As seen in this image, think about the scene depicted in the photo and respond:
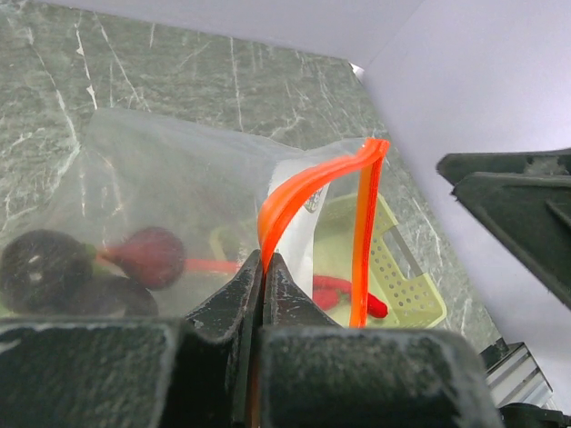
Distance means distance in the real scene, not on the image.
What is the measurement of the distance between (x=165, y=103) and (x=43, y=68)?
0.157 meters

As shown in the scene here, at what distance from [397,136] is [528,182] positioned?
74.6 cm

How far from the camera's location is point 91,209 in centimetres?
40.6

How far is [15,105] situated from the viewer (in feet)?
1.365

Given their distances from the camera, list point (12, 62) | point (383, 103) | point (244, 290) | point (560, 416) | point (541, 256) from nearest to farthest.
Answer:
point (244, 290) < point (541, 256) < point (560, 416) < point (12, 62) < point (383, 103)

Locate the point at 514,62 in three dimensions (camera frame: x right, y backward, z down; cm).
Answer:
(41.4, -64.3, -27.5)

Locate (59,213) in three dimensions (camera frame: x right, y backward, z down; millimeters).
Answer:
(-249, -387, -1)

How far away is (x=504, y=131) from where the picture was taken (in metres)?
0.668

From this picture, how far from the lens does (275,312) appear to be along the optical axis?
0.085 metres

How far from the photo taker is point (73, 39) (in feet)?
1.651

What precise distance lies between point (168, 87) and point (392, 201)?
17.73 inches

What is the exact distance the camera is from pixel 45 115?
429 millimetres

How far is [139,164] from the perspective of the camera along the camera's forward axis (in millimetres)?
457

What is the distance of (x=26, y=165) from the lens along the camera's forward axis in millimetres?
391

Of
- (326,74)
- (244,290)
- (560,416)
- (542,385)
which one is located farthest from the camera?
(326,74)

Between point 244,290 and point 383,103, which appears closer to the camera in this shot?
point 244,290

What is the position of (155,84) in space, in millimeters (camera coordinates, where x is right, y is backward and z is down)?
(-198, -539, -196)

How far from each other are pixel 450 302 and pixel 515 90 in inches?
15.87

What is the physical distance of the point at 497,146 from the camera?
0.680 metres

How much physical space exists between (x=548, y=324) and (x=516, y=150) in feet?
1.074

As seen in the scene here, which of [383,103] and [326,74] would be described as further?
[383,103]

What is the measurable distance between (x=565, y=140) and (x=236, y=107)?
1.827 feet

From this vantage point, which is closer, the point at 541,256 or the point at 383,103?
the point at 541,256
